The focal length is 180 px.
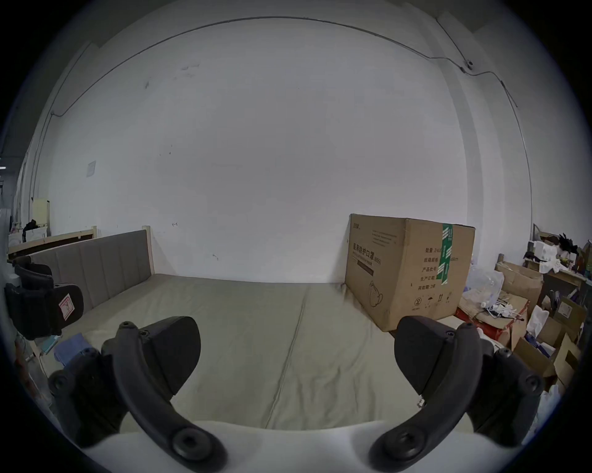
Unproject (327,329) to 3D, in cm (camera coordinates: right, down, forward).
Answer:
(13.5, 39.7, 67.8)

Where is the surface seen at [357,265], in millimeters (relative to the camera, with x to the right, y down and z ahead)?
(375, 174, 1020)

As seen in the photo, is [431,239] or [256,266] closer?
[431,239]

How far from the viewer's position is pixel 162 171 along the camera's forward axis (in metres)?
1.021

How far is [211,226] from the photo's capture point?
3.647 ft

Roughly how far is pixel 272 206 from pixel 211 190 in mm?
443

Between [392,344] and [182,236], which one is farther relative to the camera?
[182,236]

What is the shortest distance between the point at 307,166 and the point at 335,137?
307mm

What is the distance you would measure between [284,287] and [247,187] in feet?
2.290

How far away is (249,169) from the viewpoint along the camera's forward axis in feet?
3.544

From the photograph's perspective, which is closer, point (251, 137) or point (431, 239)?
point (431, 239)

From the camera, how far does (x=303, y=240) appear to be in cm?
117.2

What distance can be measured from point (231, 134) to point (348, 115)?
849mm

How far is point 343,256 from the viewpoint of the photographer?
3.964 feet

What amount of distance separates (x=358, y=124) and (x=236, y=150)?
35.26 inches

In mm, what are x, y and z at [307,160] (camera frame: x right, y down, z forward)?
(79, -507, 1097)

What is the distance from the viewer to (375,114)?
3.444 feet

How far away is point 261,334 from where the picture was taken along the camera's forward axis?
620mm

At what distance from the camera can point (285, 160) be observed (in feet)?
3.568

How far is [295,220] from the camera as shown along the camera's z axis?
1.151m

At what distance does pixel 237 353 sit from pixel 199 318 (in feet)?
0.969
